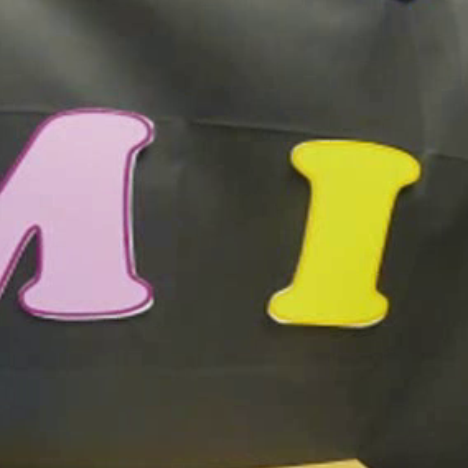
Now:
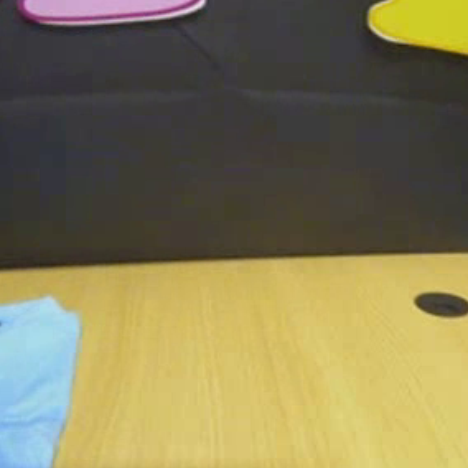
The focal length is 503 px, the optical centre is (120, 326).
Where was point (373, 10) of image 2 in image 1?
[274, 298]
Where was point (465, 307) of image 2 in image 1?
out of view
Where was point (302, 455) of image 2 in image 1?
out of view
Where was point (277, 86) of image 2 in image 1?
[192, 359]
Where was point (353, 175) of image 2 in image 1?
[246, 416]
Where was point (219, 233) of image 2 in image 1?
[143, 459]
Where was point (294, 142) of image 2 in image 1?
[201, 397]
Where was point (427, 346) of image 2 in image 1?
out of view
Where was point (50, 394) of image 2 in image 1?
out of view
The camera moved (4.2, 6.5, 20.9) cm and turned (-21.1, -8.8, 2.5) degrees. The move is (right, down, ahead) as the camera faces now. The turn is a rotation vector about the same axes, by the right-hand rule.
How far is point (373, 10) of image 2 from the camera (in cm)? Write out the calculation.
In image 1: (274, 298)
Lens distortion: too large to triangulate
Depth: about 32.1 cm
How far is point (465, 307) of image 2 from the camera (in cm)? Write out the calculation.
In image 1: out of view, so can't triangulate
Depth: about 42.2 cm
